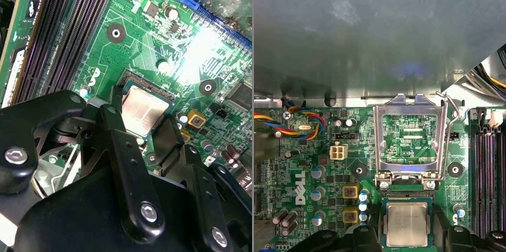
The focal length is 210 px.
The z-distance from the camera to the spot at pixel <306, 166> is 16.7 cm.
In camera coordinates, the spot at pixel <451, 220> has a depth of 15.8 cm.
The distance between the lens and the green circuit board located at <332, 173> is 16.5 cm.
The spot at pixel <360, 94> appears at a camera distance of 15.5 cm.
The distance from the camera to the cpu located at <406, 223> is 14.4 cm.
